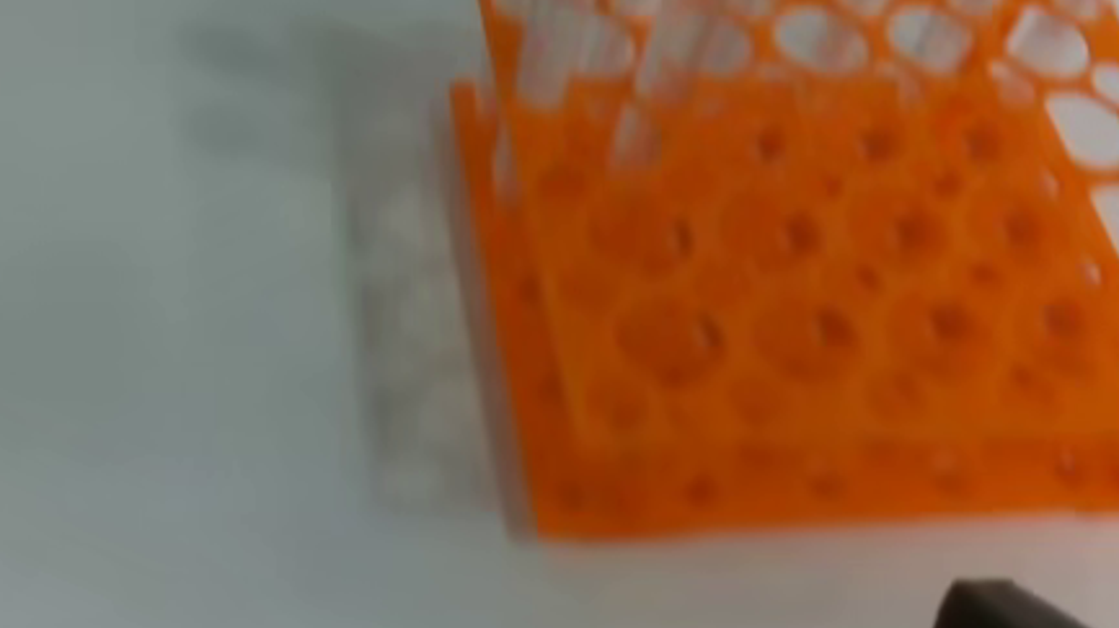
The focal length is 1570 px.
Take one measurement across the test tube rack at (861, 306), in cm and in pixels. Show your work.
Physical size ≈ 13.6 cm
Edge pixels: (799, 68), (799, 525)
Apparent size = 525 − 68 = 457 px
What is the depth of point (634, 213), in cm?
42.8
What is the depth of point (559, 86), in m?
0.434
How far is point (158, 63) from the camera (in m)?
0.513
